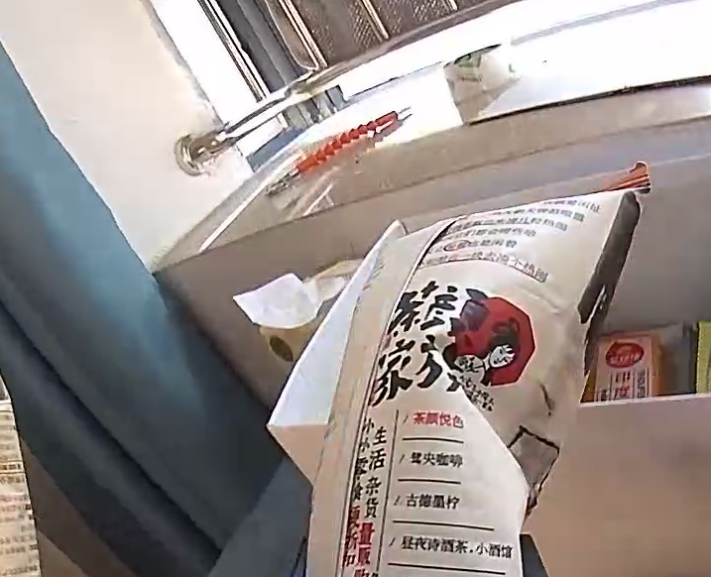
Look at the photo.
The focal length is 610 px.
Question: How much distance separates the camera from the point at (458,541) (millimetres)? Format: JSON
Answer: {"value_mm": 85}

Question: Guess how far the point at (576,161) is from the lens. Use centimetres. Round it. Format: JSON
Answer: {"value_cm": 43}

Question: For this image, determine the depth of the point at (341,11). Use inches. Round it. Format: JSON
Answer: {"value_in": 36}

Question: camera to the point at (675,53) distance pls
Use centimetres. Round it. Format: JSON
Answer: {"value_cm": 51}

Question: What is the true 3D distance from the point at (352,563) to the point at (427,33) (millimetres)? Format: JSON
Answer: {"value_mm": 905}

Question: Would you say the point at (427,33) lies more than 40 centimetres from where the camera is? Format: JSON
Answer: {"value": true}

